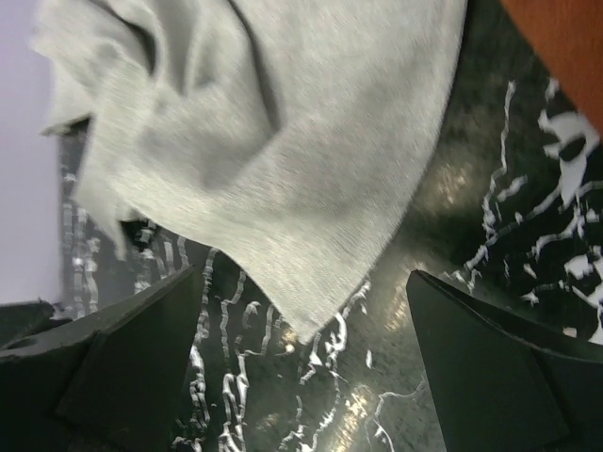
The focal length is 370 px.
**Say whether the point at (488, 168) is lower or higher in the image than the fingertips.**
higher

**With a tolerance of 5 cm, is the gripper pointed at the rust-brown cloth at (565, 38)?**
no

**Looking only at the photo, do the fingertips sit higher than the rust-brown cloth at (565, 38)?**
no

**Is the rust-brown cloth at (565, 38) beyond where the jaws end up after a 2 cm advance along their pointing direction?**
yes

